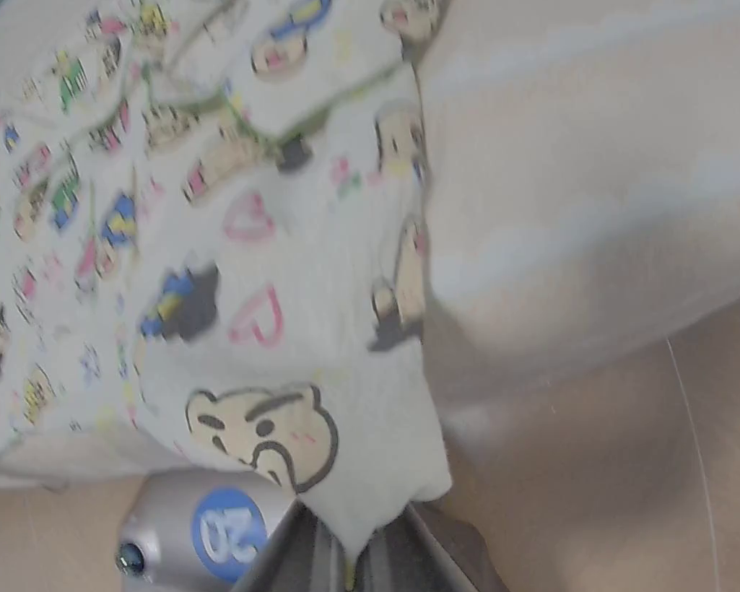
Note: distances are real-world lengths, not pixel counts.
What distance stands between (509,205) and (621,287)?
2.06 inches

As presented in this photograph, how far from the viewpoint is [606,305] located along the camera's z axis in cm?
12.9

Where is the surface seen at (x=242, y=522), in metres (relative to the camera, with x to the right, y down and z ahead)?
(-0.118, 0.217, 0.312)

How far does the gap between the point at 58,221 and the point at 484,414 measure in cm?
53.4

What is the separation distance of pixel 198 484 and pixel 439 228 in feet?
1.183

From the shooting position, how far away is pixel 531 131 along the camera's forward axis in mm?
131

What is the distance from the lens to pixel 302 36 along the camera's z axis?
14.4cm

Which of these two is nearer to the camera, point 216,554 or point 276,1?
point 276,1

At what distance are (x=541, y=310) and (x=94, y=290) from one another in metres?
0.225

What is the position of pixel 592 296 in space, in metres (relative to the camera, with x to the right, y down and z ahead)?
(0.082, 0.000, 0.127)

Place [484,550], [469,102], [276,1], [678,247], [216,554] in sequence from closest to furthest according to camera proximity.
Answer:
[678,247], [469,102], [276,1], [216,554], [484,550]

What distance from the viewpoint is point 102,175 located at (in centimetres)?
20.0

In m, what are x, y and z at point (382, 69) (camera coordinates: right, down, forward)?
(0.007, -0.098, 0.146)

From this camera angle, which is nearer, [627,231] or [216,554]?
[627,231]

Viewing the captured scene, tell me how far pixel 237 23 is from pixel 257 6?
17 mm

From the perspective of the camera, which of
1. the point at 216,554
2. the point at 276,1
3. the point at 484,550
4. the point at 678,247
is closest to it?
the point at 678,247

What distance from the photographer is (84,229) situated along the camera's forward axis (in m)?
0.195

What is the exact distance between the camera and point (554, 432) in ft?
1.551

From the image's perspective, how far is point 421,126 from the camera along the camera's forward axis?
0.139m

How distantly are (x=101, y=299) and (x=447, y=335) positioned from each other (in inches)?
7.18

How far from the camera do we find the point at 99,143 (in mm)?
212

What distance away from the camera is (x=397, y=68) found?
14.9 cm
